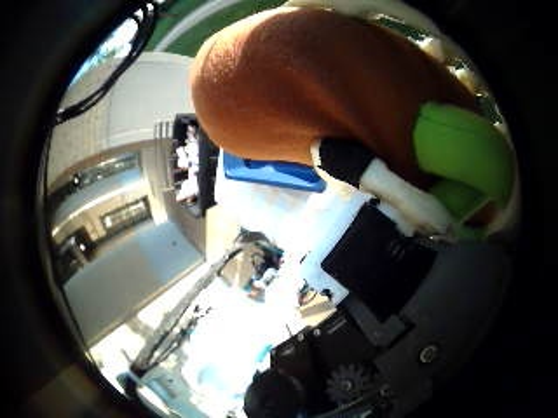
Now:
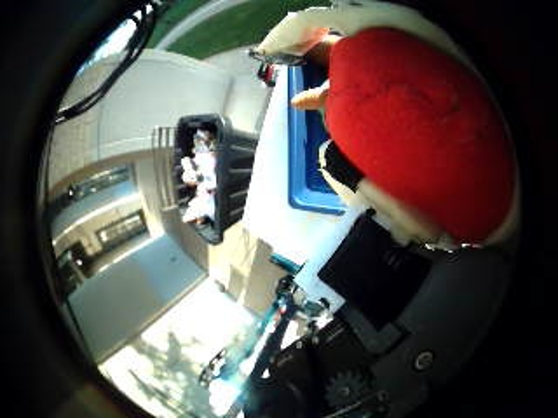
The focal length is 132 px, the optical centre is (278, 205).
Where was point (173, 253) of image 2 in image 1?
[174, 238]
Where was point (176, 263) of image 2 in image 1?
[177, 248]
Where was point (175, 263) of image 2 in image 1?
[175, 248]
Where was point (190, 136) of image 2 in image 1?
[184, 129]
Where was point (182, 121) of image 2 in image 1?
[177, 117]
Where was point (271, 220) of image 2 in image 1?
[231, 194]
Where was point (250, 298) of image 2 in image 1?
[242, 283]
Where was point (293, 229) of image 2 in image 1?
[246, 201]
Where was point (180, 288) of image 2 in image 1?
[178, 271]
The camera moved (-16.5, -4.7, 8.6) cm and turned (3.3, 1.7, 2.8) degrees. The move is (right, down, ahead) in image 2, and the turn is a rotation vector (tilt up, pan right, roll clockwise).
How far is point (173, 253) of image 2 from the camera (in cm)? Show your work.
In image 1: (174, 238)
Lens distortion: too large to triangulate
Depth by eye ≈ 289.7 cm
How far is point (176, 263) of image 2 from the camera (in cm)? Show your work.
In image 1: (177, 248)
Lens distortion: too large to triangulate
Depth by eye ≈ 269.0 cm
